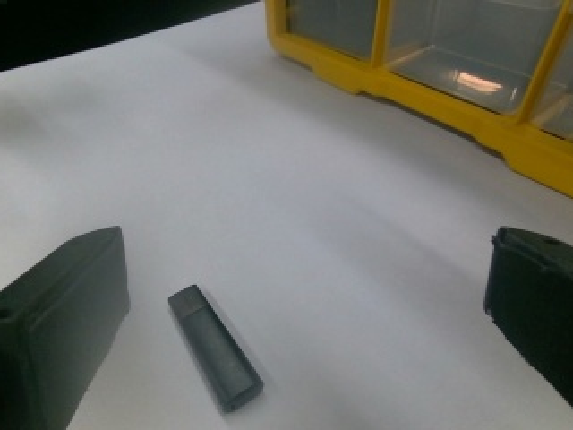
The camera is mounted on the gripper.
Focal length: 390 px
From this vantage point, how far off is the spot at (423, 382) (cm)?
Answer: ~16 centimetres
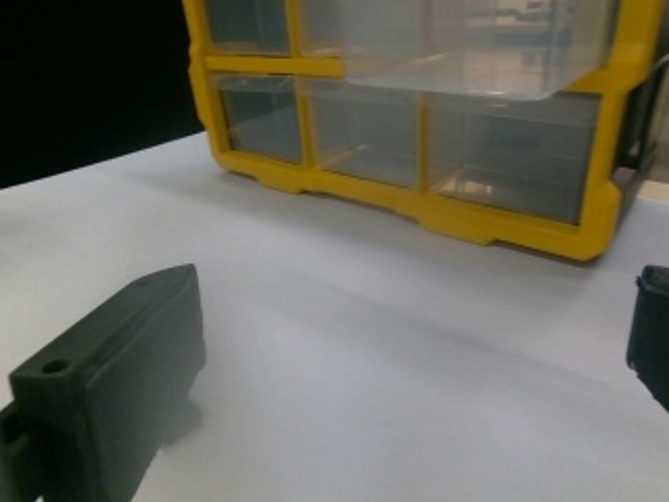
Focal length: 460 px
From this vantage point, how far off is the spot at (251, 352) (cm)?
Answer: ~24 centimetres
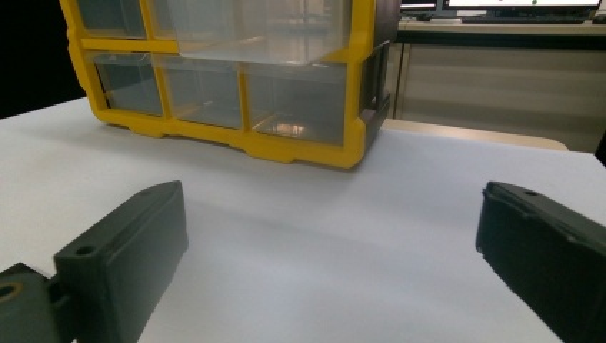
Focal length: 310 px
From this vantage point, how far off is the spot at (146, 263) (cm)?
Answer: ~7 centimetres
